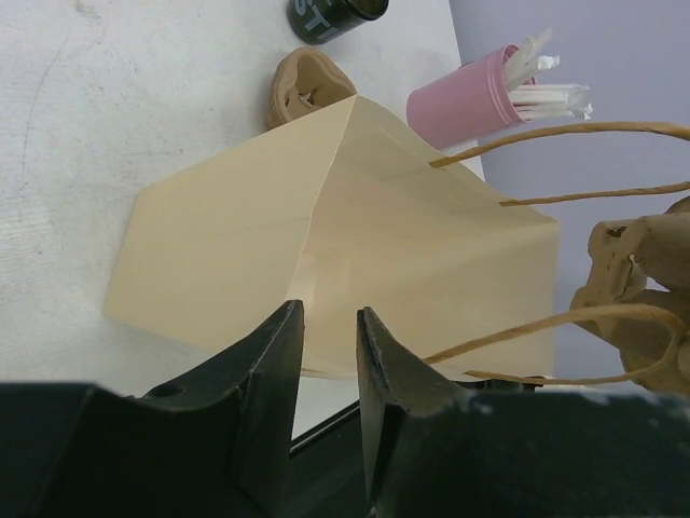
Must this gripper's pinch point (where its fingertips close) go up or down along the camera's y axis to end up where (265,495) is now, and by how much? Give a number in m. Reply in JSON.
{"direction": "down", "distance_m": 0.031}

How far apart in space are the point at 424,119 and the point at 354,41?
148 millimetres

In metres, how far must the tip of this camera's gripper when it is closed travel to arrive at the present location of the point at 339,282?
0.302

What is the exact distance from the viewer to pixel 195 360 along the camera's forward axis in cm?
39.8

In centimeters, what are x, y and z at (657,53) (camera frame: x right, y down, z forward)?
(46.4, -31.0, 61.8)

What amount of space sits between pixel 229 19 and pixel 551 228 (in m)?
0.392

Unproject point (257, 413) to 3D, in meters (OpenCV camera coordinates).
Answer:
(-0.015, 0.027, 0.076)

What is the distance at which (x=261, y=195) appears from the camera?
0.222 m

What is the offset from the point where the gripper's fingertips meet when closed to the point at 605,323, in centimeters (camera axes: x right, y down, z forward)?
(13.8, 1.3, 6.3)

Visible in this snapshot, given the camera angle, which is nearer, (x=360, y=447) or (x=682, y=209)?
(x=682, y=209)

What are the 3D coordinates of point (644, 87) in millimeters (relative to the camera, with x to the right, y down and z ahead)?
(458, -267, 637)

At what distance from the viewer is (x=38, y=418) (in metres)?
0.032

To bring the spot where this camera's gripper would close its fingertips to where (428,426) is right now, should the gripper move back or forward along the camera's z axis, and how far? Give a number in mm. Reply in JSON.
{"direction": "back", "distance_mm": 110}

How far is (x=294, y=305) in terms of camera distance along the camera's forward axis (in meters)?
0.139

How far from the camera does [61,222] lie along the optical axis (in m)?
0.335

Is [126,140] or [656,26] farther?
[656,26]

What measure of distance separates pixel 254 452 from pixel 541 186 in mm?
818

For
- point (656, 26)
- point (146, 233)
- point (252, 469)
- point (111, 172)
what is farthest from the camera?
point (656, 26)

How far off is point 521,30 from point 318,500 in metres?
0.811

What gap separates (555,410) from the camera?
3.2cm

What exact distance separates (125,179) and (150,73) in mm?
106

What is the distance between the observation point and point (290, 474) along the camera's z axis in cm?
45.6

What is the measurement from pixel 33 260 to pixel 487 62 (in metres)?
0.554

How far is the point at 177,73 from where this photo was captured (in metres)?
0.410

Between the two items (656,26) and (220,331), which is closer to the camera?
(220,331)

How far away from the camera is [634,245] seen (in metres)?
0.199

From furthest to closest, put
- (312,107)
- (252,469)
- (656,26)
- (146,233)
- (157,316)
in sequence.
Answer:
(656,26) > (312,107) > (146,233) > (157,316) > (252,469)
